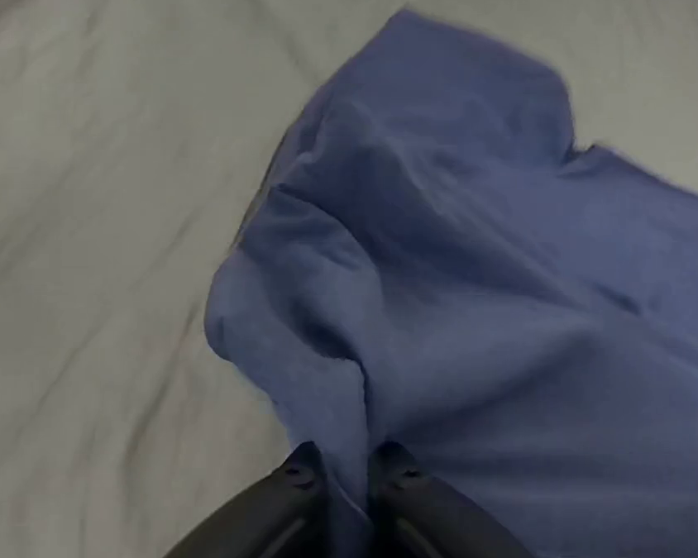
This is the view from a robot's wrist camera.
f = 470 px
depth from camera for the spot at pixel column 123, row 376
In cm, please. about 21 centimetres
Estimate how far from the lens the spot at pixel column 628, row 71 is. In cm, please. about 44 centimetres
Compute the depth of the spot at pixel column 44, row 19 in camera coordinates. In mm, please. about 327 millimetres
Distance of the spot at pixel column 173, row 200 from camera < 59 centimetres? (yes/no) yes
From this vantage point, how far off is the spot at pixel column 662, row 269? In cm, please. about 27 centimetres
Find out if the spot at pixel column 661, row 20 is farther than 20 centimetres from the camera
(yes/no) yes
